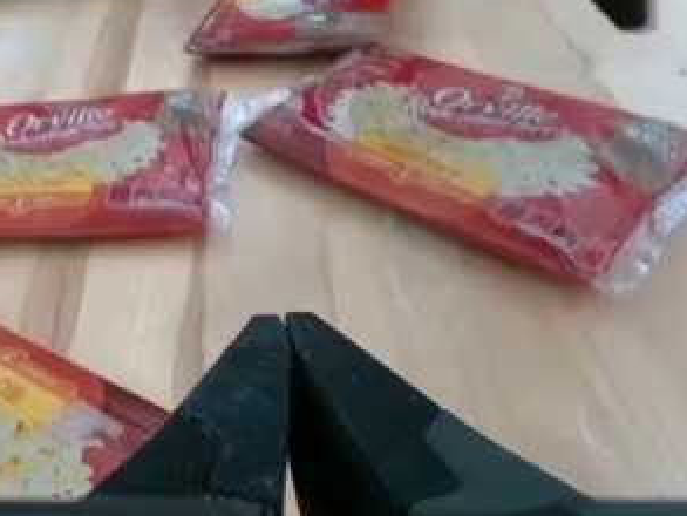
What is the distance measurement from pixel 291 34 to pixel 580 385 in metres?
0.238

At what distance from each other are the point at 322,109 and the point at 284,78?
6.0 cm

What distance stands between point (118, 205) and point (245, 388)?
0.757ft

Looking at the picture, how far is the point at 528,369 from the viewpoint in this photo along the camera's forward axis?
0.248 metres

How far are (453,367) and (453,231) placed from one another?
0.058 m

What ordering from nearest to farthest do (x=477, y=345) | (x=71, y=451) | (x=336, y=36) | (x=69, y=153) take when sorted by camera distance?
(x=71, y=451)
(x=477, y=345)
(x=69, y=153)
(x=336, y=36)

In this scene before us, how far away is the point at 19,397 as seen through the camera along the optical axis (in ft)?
0.722

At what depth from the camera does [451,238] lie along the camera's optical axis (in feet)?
0.967

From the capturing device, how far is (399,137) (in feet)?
1.071

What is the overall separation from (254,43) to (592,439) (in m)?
0.259

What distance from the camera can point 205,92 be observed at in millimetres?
366

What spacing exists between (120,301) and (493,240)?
135 mm

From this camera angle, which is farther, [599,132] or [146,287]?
[599,132]

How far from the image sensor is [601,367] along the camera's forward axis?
24.9cm

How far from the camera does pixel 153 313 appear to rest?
26.6 centimetres

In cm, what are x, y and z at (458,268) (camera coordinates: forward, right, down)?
(28.3, 3.9, 0.3)

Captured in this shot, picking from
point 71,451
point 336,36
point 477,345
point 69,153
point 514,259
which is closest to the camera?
point 71,451

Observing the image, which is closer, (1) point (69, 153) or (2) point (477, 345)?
(2) point (477, 345)

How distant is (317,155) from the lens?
12.55 inches

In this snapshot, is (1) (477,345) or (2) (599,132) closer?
(1) (477,345)

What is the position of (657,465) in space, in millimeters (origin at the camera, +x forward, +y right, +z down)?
(224, 82, 55)

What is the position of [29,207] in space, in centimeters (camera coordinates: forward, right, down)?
(29.4, -12.8, -2.0)

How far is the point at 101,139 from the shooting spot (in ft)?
1.082
